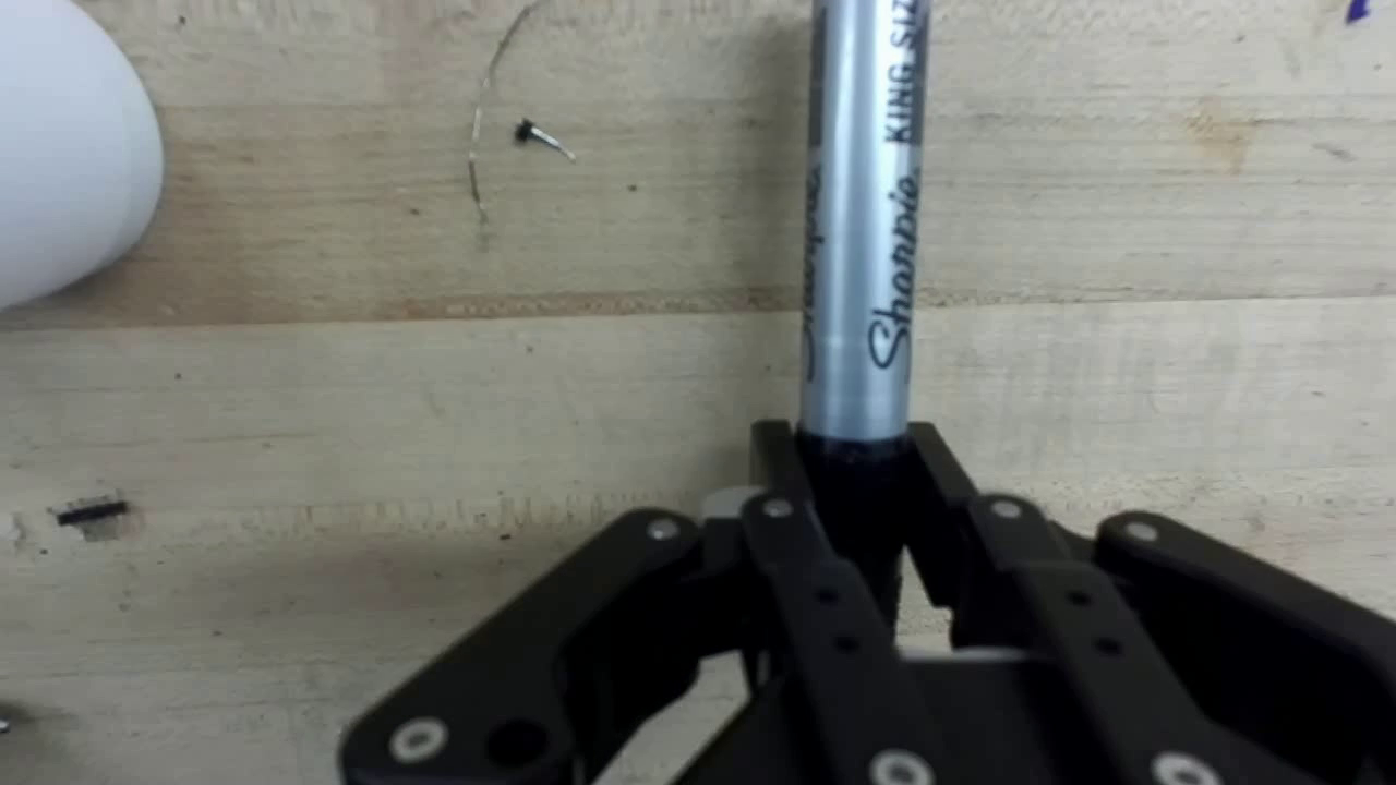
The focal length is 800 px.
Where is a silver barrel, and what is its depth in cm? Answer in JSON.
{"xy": [862, 263], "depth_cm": 14.5}
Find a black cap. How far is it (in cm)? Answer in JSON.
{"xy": [856, 496], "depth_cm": 15.2}
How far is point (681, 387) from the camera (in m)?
0.193
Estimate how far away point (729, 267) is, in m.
0.184
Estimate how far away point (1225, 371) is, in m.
0.201
